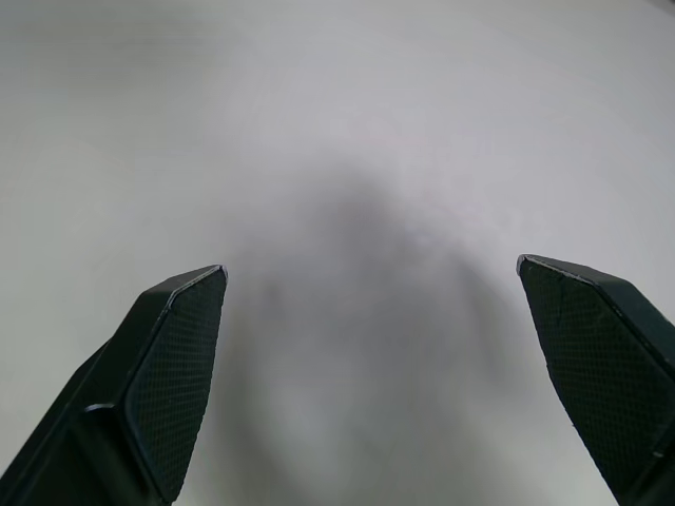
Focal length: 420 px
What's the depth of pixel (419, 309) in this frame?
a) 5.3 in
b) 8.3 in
a)
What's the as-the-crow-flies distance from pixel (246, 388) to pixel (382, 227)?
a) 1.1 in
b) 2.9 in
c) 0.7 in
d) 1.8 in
b)
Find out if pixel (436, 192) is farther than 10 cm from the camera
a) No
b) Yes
b)
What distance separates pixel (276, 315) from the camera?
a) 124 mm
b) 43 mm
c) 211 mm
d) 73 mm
a)
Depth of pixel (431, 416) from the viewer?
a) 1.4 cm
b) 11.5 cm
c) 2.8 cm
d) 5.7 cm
b)
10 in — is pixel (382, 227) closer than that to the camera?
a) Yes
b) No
a)
